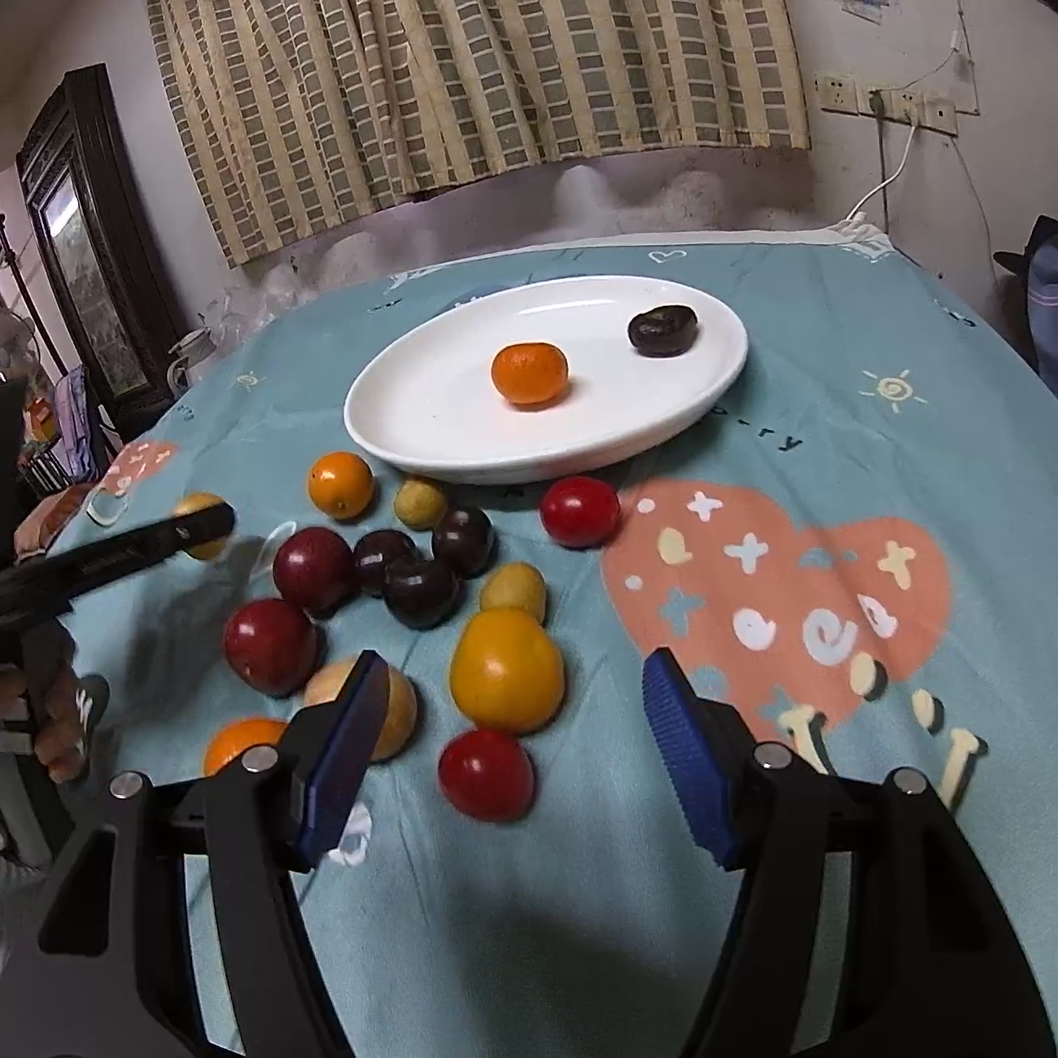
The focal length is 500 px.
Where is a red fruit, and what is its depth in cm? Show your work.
Pixel: (582, 509)
Edge pixels: (539, 512), (619, 512)
Span in the image = 619 - 539 = 80 px
Real span ≈ 3.3 cm
Depth = focal length * real span / span in the image = 500 * 3.3 / 80 = 20.6 cm
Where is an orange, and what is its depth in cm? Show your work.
Pixel: (527, 373)
Edge pixels: (491, 374), (567, 374)
Span in the image = 567 - 491 = 76 px
Real span ≈ 4.4 cm
Depth = focal length * real span / span in the image = 500 * 4.4 / 76 = 28.9 cm
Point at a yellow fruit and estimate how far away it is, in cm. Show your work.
Pixel: (505, 674)
Edge pixels: (496, 728), (522, 609)
Span in the image = sqrt((522 - 496)^2 + (728 - 609)^2) = 122 px
Real span ≈ 3.9 cm
Depth = focal length * real span / span in the image = 500 * 3.9 / 122 = 16.0 cm
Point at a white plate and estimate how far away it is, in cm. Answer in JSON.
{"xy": [428, 409], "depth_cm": 32.7}
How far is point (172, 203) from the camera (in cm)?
103.3
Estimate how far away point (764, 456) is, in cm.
22.0
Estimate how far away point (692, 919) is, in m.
0.099
